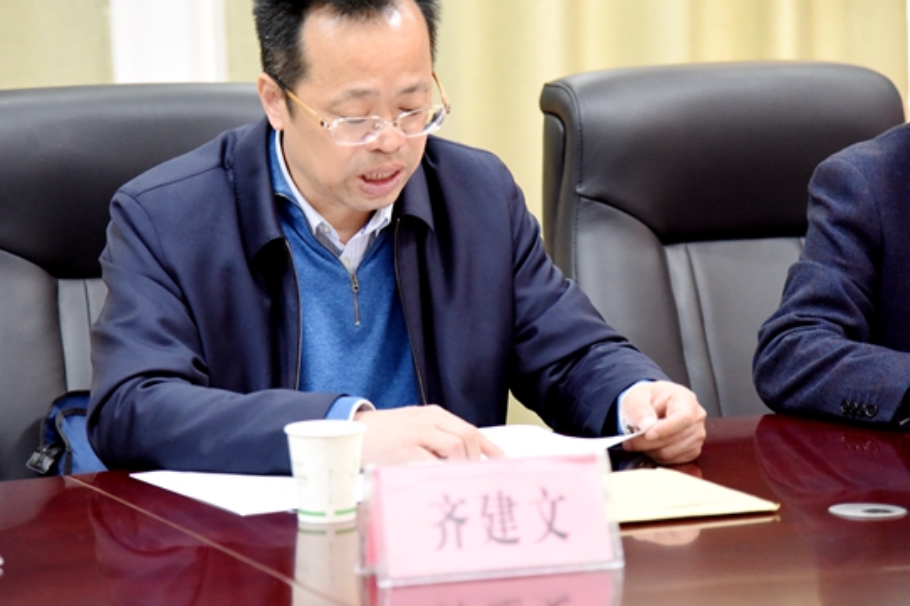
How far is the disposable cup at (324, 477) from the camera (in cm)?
278.0
